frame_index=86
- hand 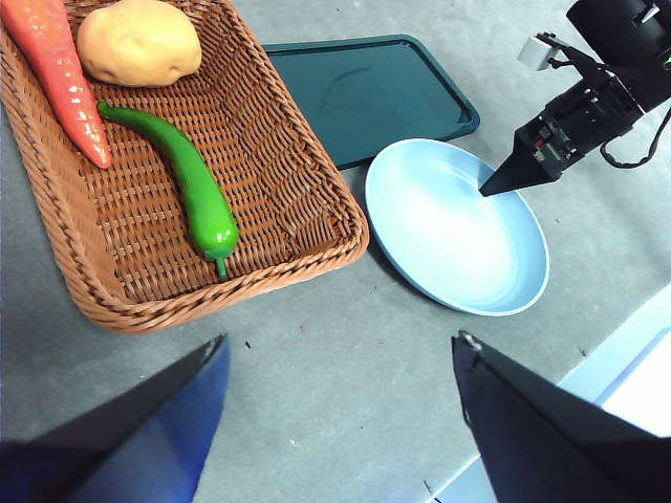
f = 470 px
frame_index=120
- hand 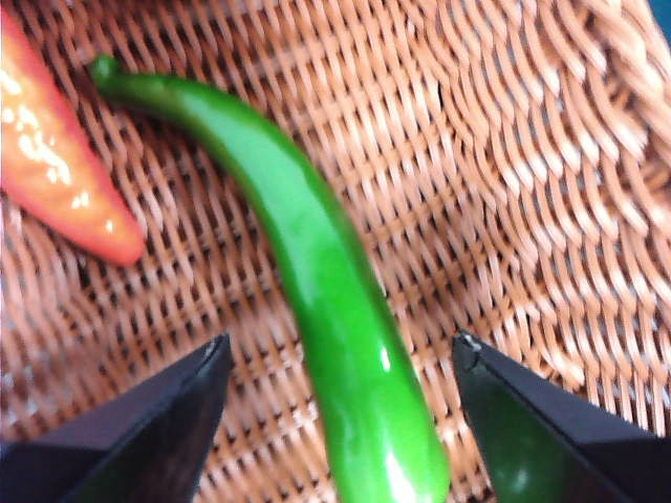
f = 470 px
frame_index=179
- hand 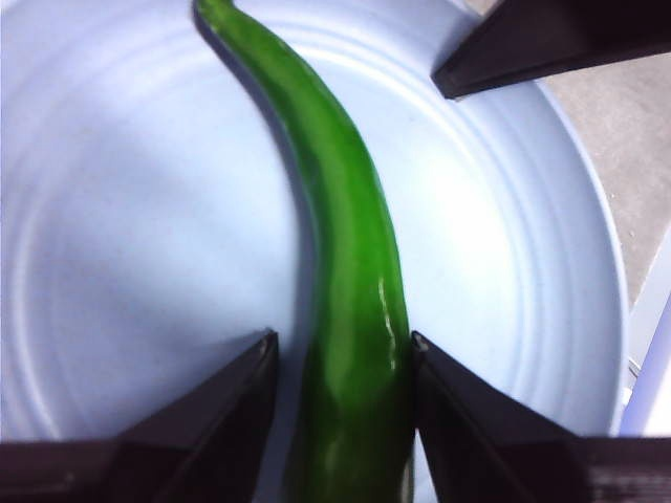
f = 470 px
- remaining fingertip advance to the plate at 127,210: 1.4 cm
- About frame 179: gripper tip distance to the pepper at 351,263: 2.4 cm
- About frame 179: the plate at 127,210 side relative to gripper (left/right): left
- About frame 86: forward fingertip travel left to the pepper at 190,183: 21.4 cm
